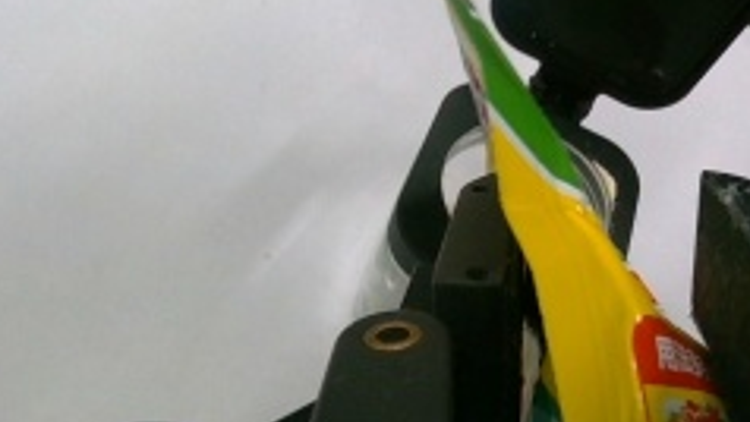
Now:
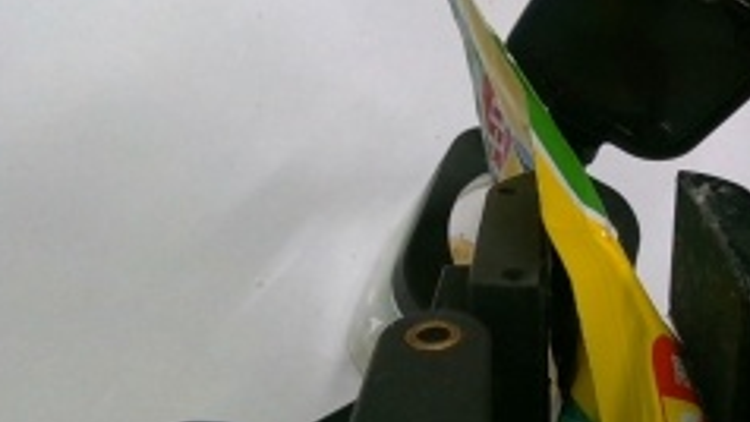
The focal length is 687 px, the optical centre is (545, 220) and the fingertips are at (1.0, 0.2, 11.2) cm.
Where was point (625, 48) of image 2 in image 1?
out of view
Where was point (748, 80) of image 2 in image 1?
[737, 14]
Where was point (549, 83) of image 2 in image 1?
[539, 36]
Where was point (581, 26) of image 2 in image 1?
out of view
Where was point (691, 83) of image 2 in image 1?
[680, 22]
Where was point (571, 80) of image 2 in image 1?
[560, 30]
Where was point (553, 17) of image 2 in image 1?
out of view
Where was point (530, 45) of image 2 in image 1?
out of view
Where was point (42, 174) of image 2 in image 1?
[54, 157]
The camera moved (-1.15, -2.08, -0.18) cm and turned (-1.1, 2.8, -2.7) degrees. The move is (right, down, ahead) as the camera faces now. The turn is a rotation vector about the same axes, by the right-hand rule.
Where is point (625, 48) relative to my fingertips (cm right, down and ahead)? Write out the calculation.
Match in image 1: out of view, so can't triangulate
Estimated depth ~ 21.0 cm
Right of the camera = (x - centre x) * depth / focal length = (625 - 545) * 21.0 / 687 = 2.4 cm
Down from the camera = (y - centre y) * depth / focal length = (48 - 220) * 21.0 / 687 = -5.3 cm
Offset = (right, down, depth) - fingertips = (2.4, -5.3, 21.0) - (1.0, 0.2, 11.2) = (1.4, -5.5, 9.8) cm
Would the fingertips close on that exact spot? no
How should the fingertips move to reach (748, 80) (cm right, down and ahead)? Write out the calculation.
Match in image 1: (737, 14)
Lens distortion: small
Without the rotation = (737, 14) rotated by (1.1, -2.8, 2.7) degrees = (712, 11)
Shift in y = 11 - 80 = -69 px
Pixels from centre = 11 - 220 = -209 px
Depth = (focal length * move down - pixels from centre * move ahead) / shift = (687 * (-2.08) - (-209) * (-0.18)) / (-69) = (-1428.96 - 37.62) / (-69) = -1466.58 / (-69) = 21.3 cm
Right of the camera = (x - centre x) * depth / focal length = (748 - 545) * 21.3 / 687 = 6.3 cm
Down from the camera = (y - centre y) * depth / focal length = (80 - 220) * 21.3 / 687 = -4.3 cm
Offset = (right, down, depth) - fingertips = (6.3, -4.3, 21.3) - (1.0, 0.2, 11.2) = (5.3, -4.5, 10.1) cm
Would the fingertips close on that exact spot? no
